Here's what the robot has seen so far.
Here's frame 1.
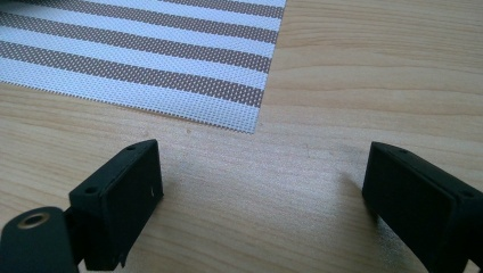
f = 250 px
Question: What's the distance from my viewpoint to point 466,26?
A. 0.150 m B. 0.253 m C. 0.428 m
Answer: A

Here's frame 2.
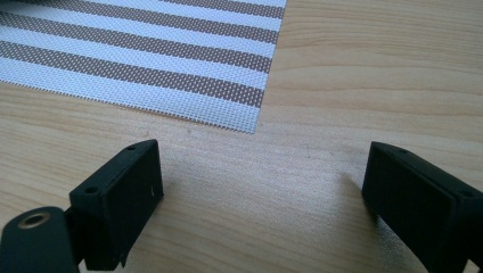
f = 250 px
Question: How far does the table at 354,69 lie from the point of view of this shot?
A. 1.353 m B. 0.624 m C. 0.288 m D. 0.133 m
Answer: D

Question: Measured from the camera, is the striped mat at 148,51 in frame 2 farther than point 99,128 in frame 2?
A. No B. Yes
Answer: B

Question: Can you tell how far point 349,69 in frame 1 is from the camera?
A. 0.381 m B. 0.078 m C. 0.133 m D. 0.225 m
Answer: C

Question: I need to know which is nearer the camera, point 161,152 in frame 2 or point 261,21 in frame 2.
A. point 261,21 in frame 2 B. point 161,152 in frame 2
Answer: B

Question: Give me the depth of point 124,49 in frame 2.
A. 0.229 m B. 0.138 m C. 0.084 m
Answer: B

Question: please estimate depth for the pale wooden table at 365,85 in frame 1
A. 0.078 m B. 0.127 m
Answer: B

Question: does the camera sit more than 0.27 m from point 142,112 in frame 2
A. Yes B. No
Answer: B

